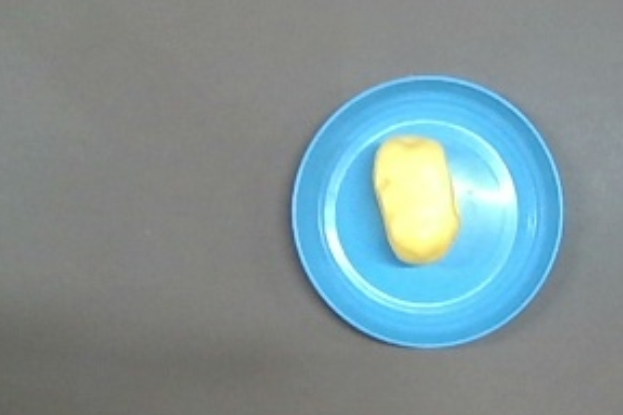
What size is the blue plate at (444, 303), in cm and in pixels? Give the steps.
Physical size ≈ 19.8 cm
Edges: (332, 308), (523, 116)
Size in the image = √((523 - 332)² + (308 - 116)²) = 271 px
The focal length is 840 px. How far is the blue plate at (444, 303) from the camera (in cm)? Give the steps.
Depth = focal length × physical size / size in the image = 840 × 19.8 / 271 = 61.4 cm
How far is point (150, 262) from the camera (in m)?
0.628
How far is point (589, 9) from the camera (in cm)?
63.0
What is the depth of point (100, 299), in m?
0.628
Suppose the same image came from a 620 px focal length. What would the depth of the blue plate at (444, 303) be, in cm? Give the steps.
Depth = focal length × physical size / size in the image = 620 × 19.8 / 271 = 45.3 cm
